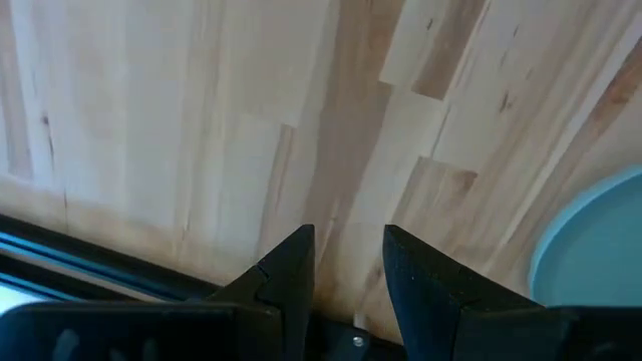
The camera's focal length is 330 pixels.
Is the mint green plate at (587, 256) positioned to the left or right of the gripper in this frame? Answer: Right.
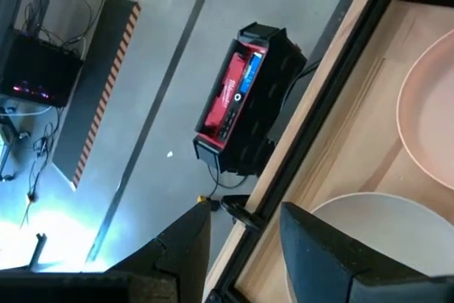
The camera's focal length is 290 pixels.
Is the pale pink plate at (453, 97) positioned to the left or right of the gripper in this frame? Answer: Right.
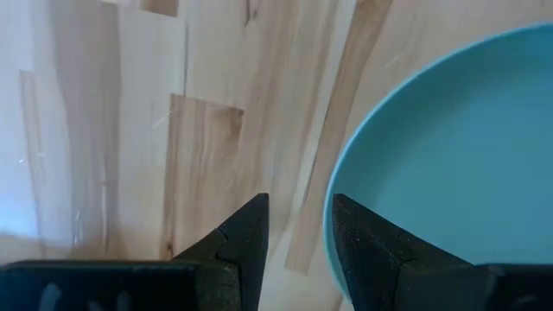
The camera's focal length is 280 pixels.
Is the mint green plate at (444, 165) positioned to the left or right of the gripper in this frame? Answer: Right.
